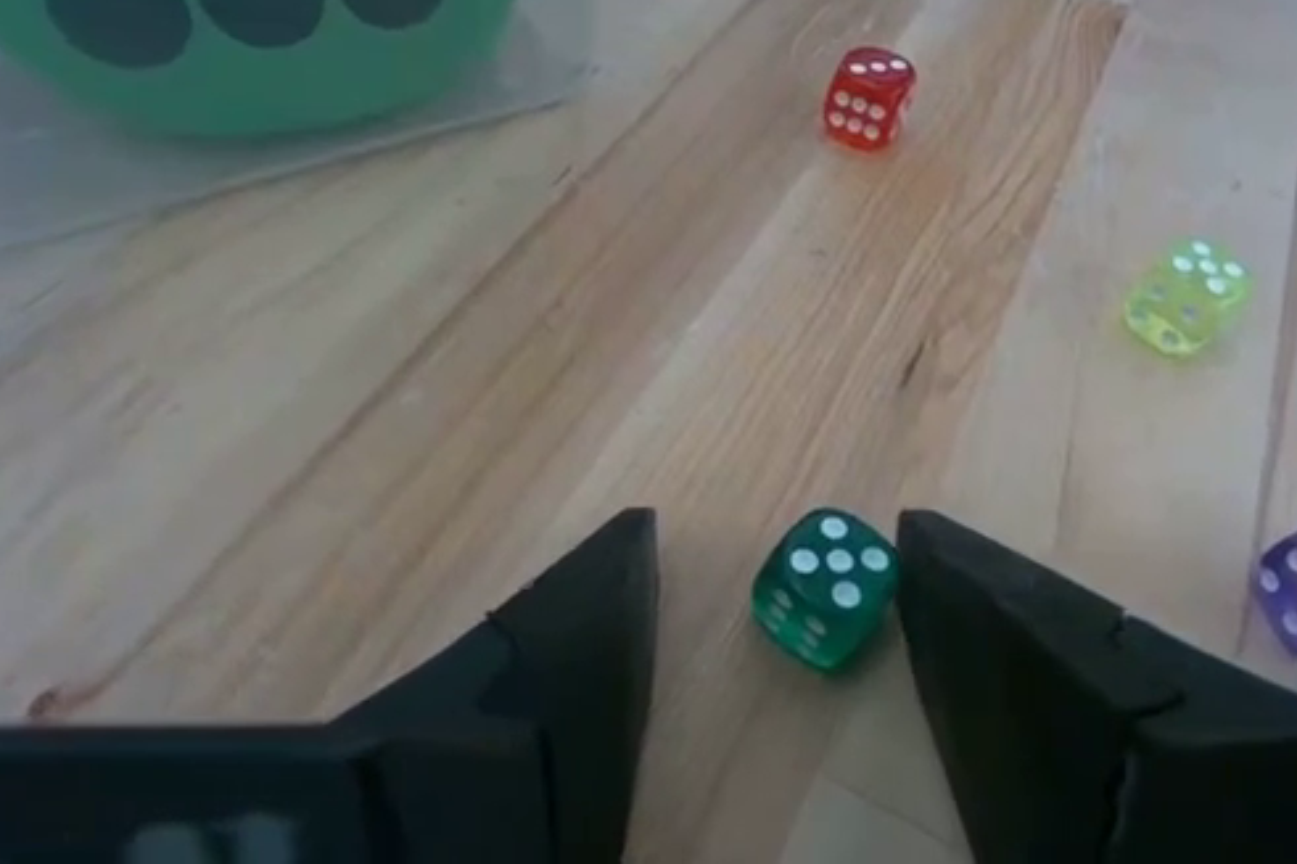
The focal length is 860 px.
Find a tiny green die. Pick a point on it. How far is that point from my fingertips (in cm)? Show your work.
Where the fingertips would meet: at (787, 546), depth ≈ 11.0 cm
Tiny green die: at (822, 590), depth ≈ 10.0 cm
Ahead = object depth − fingertip depth = 10.0 − 11.0 = -1.0 cm
Right of the fingertips ≈ 0.3 cm
Down from the fingertips ≈ 0.4 cm
Distance = √(ahead² + right² + down²) = √((-1.0)² + 0.3² + 0.4²) = 1.1 cm
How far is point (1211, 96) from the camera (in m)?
0.188
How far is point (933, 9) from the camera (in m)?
0.199
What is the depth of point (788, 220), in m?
0.152
